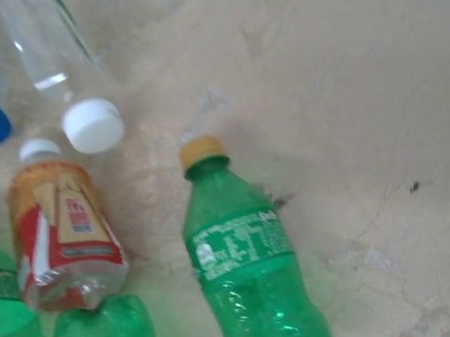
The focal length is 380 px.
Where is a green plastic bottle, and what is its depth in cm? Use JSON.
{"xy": [242, 257], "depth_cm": 20.7}
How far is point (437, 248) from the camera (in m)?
0.247
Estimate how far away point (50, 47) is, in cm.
26.5
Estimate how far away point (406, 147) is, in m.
0.265
